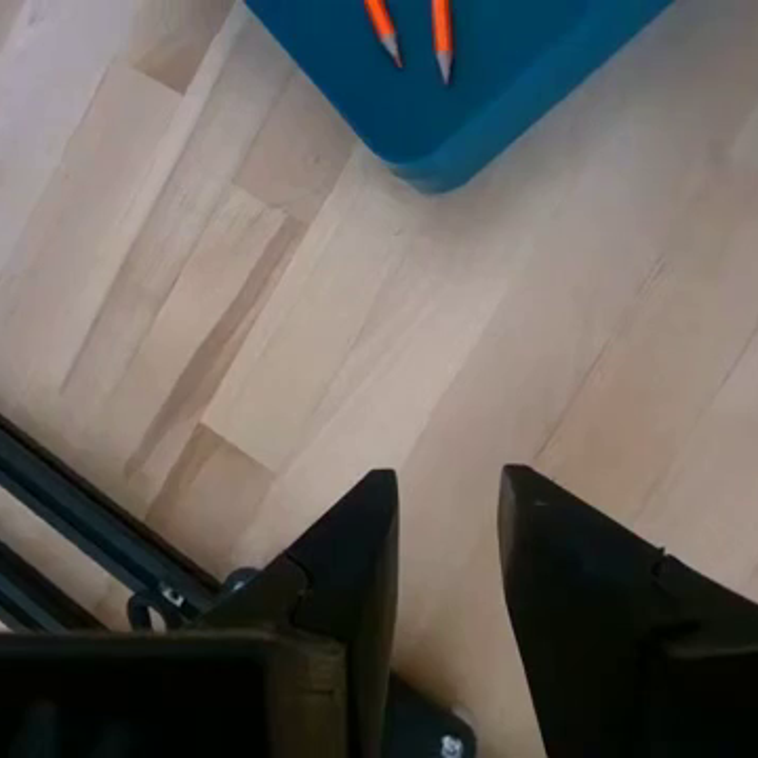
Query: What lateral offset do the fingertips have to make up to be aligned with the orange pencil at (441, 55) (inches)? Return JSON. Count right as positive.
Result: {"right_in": 0.7}
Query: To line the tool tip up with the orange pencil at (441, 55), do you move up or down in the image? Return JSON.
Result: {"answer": "up"}
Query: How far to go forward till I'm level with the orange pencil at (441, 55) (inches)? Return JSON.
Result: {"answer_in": 8.7}
